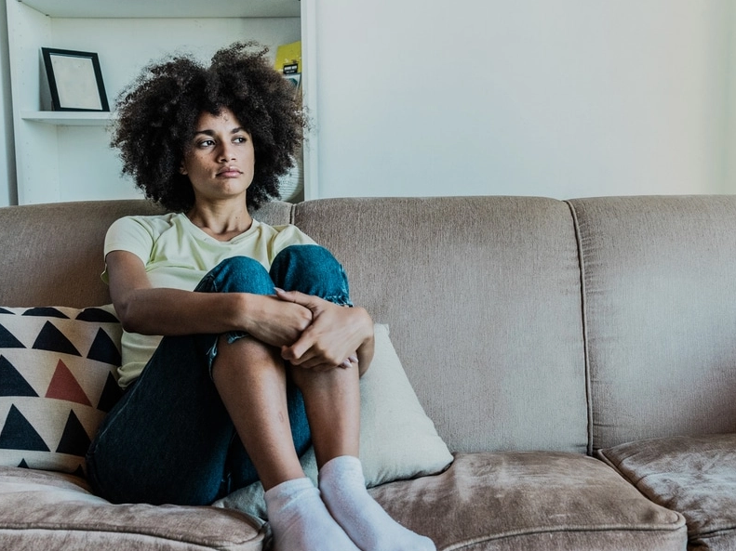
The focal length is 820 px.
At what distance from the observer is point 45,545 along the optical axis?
946 mm

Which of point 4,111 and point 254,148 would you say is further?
point 4,111

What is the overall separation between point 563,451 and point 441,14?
1.44 m

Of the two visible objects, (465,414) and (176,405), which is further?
(465,414)

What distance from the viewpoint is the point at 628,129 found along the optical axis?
246 centimetres

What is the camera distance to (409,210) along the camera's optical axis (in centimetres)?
165

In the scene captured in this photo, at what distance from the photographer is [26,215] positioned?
169cm

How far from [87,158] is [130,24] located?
42 cm

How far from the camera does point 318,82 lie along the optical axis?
2454 millimetres

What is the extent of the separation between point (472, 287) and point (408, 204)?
0.23 meters

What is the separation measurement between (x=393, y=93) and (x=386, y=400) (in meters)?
1.34

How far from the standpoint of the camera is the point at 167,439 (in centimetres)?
114

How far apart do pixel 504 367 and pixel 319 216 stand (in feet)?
1.58

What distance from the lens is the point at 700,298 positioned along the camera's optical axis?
158 centimetres

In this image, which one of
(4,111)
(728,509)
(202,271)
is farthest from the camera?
(4,111)

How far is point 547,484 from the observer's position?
1.21m

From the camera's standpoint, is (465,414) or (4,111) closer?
(465,414)

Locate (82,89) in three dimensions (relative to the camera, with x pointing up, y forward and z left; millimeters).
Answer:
(541, 2383, 830)

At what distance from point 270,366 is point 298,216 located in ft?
2.02

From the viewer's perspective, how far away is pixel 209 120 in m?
1.59

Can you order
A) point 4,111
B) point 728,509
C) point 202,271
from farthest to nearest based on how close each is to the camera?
point 4,111, point 202,271, point 728,509

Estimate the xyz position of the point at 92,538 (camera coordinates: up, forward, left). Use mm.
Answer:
(-305, 955, 319)

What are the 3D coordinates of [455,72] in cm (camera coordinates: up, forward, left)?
(61, 244, -26)
